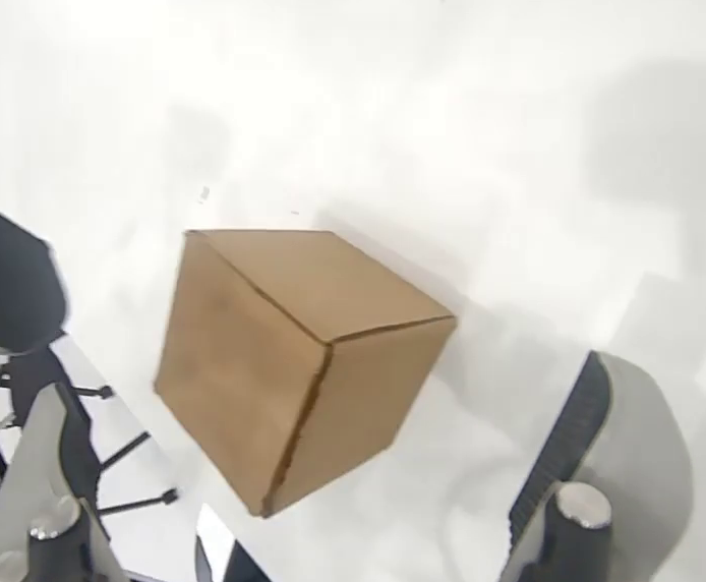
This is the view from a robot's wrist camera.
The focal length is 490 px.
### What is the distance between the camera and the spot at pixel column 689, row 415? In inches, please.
That's 6.4 inches.

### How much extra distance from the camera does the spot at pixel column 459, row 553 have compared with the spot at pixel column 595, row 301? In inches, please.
1.5 inches more distance.

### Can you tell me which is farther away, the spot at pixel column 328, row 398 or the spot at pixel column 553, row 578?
My answer is the spot at pixel column 328, row 398.

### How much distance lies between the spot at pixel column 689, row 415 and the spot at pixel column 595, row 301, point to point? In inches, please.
1.8 inches

